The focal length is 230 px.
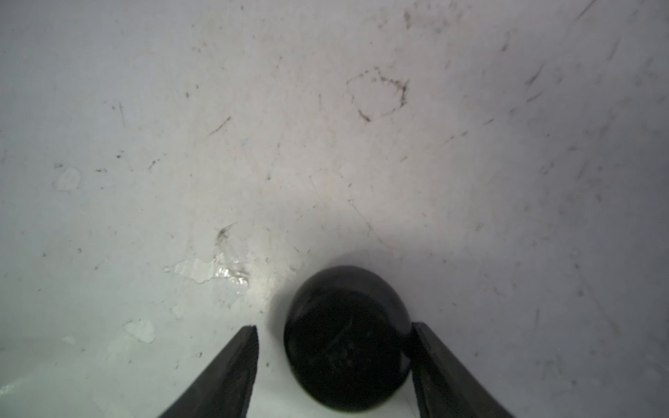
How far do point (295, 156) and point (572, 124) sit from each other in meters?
0.11

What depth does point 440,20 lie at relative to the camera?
94mm

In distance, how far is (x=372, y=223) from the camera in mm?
100

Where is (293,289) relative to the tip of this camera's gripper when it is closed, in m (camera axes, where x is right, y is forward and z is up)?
(-0.017, 0.011, 0.015)

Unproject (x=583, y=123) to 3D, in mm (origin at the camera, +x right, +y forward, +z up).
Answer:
(95, 87, 28)

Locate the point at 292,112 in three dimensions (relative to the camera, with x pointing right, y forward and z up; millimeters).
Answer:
(-17, 104, 38)

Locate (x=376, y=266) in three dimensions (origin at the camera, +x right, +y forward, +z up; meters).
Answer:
(0.020, 0.100, -0.025)

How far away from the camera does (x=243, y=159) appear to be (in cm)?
10.8

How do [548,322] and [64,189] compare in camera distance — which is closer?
[548,322]

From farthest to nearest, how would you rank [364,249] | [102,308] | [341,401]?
[102,308] > [364,249] > [341,401]

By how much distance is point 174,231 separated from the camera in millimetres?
114

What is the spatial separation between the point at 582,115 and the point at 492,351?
0.298 ft

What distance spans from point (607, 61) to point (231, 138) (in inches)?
5.94

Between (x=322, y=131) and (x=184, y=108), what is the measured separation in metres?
0.07

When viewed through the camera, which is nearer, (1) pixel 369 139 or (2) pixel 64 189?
(1) pixel 369 139

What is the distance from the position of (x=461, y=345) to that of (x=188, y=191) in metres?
0.14

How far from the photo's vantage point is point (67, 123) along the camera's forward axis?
0.12 m

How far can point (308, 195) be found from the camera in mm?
104

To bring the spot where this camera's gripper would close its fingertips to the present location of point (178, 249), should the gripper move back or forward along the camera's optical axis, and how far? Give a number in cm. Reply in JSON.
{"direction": "forward", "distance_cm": 1.9}

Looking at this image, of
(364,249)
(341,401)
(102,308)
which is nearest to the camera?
(341,401)

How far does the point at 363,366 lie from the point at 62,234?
6.50 inches

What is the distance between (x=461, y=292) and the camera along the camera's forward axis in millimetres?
95

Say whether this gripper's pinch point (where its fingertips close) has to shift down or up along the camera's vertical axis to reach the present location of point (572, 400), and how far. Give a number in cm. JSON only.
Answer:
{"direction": "down", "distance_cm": 1.9}

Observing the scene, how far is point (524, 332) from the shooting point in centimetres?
9.1

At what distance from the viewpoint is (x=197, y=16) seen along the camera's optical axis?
11.1 centimetres

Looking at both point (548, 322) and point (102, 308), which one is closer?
point (548, 322)

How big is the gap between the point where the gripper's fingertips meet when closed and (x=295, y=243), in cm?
3.9
